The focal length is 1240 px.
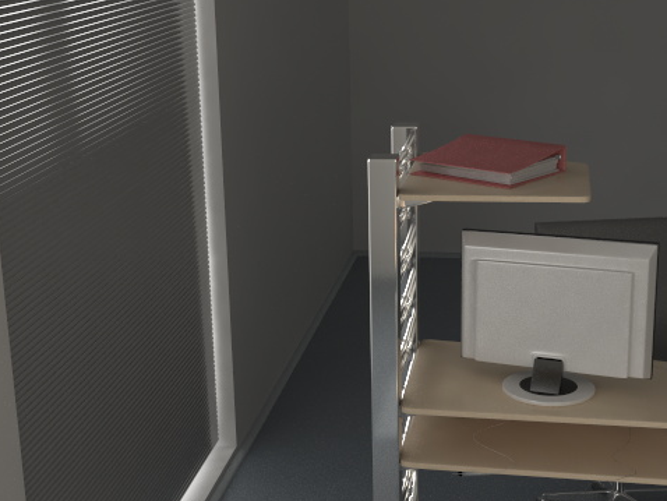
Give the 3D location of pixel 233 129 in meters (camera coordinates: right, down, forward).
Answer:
(-0.40, -0.49, 4.94)

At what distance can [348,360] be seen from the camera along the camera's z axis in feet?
20.3

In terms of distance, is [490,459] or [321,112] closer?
[490,459]

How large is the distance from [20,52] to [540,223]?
2162 millimetres

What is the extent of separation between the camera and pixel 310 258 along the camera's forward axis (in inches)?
260

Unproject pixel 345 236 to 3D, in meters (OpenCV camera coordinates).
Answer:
(0.07, -0.09, 7.71)

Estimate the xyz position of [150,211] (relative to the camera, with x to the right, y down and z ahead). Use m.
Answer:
(-0.62, -0.13, 4.14)

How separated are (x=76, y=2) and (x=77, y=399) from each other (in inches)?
44.5

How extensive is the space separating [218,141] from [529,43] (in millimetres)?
3284

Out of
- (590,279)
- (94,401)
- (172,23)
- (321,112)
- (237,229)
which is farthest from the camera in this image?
(321,112)

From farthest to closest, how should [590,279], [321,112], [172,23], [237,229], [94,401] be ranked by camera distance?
[321,112], [237,229], [172,23], [94,401], [590,279]

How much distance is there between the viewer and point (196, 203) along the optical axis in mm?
4682

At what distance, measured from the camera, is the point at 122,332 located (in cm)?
388

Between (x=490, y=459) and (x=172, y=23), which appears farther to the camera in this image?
(x=172, y=23)

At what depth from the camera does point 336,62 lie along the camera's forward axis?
286 inches

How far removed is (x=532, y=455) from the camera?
3.40 metres

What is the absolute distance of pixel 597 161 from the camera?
300 inches

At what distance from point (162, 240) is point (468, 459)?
1438 mm

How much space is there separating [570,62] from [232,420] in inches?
139

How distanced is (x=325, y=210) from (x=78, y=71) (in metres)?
3.61

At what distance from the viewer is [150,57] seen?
4.11 metres

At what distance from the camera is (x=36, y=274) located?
3.21m
